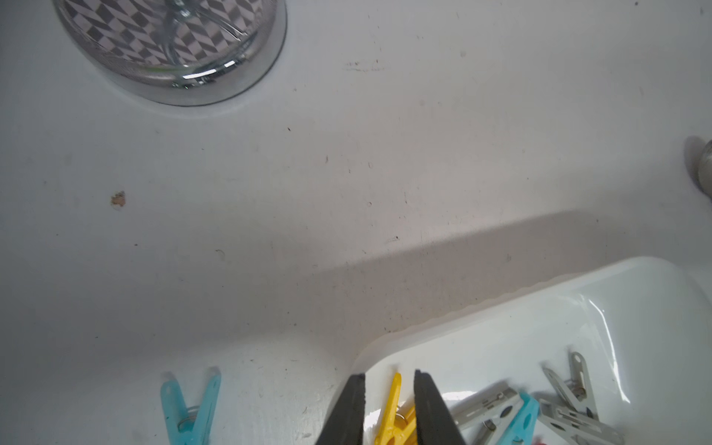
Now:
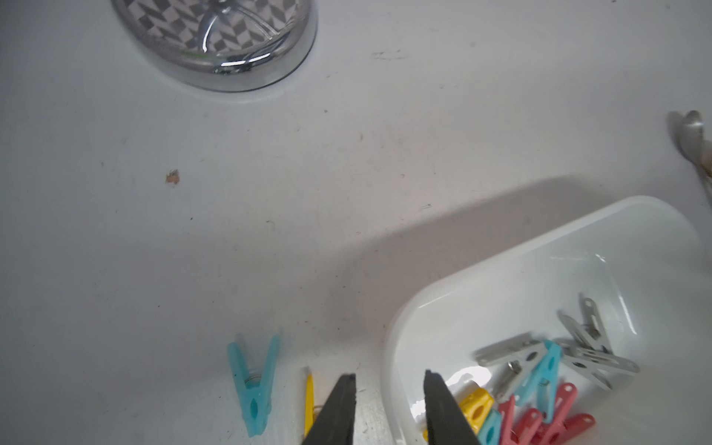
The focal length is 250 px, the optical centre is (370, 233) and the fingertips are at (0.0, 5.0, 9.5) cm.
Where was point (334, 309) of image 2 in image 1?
[283, 348]
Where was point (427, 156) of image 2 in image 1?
[399, 182]
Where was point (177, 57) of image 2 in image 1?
[127, 70]
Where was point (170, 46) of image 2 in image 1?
[119, 59]
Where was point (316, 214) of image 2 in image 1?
[270, 244]
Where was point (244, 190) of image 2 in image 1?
[194, 216]
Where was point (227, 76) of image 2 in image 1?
[182, 91]
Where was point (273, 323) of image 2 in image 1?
[215, 362]
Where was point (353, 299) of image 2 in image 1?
[304, 338]
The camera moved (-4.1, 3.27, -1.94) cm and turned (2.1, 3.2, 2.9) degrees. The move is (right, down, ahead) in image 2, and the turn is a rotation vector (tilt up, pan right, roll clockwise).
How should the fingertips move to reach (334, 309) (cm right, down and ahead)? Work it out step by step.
In image 1: (283, 348)
Lens distortion: small
With the camera's turn undone = (283, 348) rotated by (-2.1, -3.2, -2.9) degrees = (272, 367)
Shift in x = 272 - 334 = -62 px
Pixels from centre = 272 - 370 = -98 px
Depth = (focal length · move right - pixels from centre · move ahead) / shift = (250 · (-4.1) - (-98) · (-1.94)) / (-62) = (-1025 - 190.12) / (-62) = -1215.12 / (-62) = 19.6 cm
Right of the camera ≈ -2.9 cm
Down from the camera ≈ 5.6 cm
Offset = (right, down, depth) - fingertips = (-2.9, 5.6, 19.6) - (0.0, 5.0, 9.5) = (-2.9, 0.6, 10.1) cm
Would the fingertips close on that exact spot? no
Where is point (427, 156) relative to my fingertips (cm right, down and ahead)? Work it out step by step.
In image 1: (399, 182)
Lens distortion: small
With the camera's turn undone = (399, 182) rotated by (-2.1, -3.2, -2.9) degrees = (382, 191)
Shift in x = 382 - 427 = -45 px
Pixels from centre = 382 - 370 = 12 px
Depth = (focal length · move right - pixels from centre · move ahead) / shift = (250 · (-4.1) - 12 · (-1.94)) / (-45) = (-1025 - (-23.28)) / (-45) = -1001.72 / (-45) = 22.3 cm
Right of the camera ≈ 5.0 cm
Down from the camera ≈ -6.4 cm
Offset = (right, down, depth) - fingertips = (5.0, -6.4, 22.3) - (0.0, 5.0, 9.5) = (5.0, -11.4, 12.8) cm
Would the fingertips close on that exact spot? no
